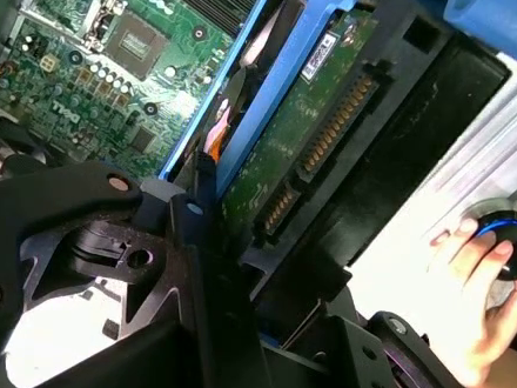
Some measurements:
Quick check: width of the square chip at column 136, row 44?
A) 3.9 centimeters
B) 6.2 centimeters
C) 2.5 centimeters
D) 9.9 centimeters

A)

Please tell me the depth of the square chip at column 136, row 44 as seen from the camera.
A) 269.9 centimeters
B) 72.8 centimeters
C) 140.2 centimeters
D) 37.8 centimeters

D)

